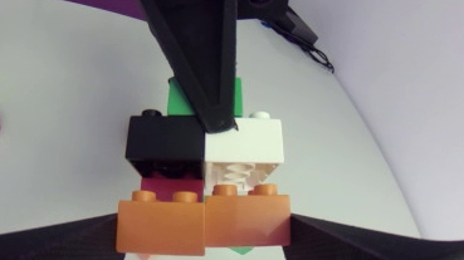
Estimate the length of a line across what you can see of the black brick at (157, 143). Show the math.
Real size ≈ 3.2 cm
Endpoints: (126, 142), (204, 146)
Size in the image = √((204 - 126)² + (146 - 142)²) = 78 px
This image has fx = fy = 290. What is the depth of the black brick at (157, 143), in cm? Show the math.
Distance = focal length · real size / size in the image = 290 · 3.2 / 78 = 11.9 cm
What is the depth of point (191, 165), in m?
0.12
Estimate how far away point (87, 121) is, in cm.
29.4
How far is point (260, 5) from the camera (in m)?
0.19
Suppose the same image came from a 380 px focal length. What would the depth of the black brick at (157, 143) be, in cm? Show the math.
Distance = focal length · real size / size in the image = 380 · 3.2 / 78 = 15.6 cm
